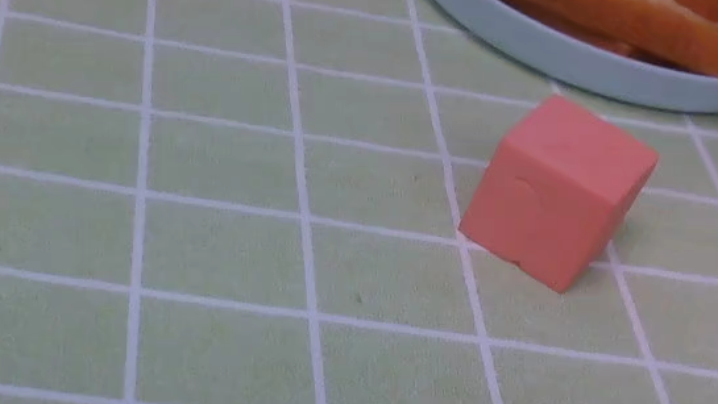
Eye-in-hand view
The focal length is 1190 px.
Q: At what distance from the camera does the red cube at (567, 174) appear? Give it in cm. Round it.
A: The depth is 31cm.
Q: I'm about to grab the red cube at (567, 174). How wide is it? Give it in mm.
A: Roughly 37mm.
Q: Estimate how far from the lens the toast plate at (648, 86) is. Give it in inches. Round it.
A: Estimated at 16in.
